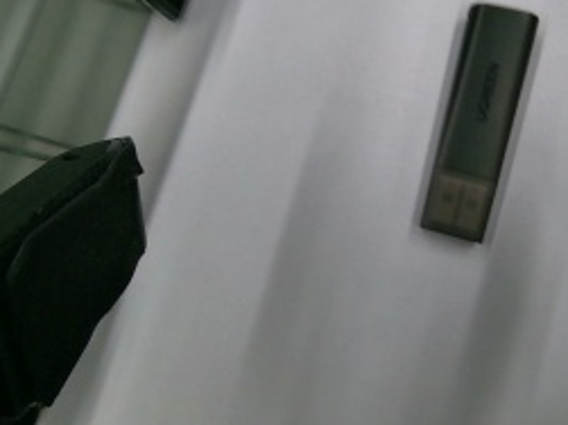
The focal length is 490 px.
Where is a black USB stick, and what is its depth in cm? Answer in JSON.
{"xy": [478, 123], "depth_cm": 12.4}
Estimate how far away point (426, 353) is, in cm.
12.4
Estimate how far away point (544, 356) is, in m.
0.12
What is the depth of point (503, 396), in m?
0.12
